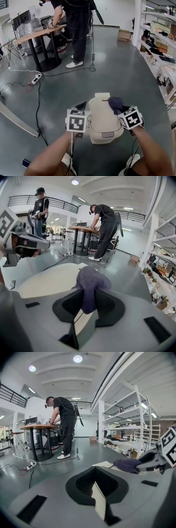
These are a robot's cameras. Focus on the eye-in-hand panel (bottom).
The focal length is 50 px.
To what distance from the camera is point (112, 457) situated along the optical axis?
1121 millimetres

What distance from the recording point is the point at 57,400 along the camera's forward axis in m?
0.830

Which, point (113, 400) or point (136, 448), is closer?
point (136, 448)

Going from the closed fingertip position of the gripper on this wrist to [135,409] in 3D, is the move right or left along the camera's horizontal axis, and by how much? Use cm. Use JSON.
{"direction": "right", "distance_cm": 99.3}

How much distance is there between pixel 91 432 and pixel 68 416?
16.245 feet

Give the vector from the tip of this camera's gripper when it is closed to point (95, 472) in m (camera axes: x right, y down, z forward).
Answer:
(-0.005, 0.017, -0.008)

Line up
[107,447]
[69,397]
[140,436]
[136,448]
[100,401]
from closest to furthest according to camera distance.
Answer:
[140,436] → [136,448] → [107,447] → [100,401] → [69,397]

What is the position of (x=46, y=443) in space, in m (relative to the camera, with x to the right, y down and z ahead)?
(-1.497, 0.136, 1.622)

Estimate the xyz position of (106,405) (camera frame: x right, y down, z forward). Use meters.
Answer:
(1.102, -2.187, 2.767)

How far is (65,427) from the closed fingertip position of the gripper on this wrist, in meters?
1.077

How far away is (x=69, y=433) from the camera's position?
1.085 m

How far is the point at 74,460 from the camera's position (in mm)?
1084

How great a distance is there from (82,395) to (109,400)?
4.986 meters

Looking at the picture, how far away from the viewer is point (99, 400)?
94.58 inches

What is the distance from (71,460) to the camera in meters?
1.059

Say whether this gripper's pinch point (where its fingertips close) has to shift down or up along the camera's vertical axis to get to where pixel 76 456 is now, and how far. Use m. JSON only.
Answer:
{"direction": "down", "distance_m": 0.352}

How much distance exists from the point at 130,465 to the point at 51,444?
2.145 m

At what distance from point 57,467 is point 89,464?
56.8 cm

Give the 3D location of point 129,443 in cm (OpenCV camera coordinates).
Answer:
(110.0, 8.8, 114.2)

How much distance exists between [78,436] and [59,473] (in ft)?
17.130

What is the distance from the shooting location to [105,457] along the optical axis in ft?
3.755

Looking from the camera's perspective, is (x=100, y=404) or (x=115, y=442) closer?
(x=115, y=442)

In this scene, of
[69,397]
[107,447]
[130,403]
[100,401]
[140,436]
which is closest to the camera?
[140,436]

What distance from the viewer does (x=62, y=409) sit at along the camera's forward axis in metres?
0.938

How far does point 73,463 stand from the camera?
945 mm

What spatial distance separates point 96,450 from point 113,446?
101.7 centimetres

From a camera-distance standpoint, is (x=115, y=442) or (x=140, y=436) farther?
(x=115, y=442)
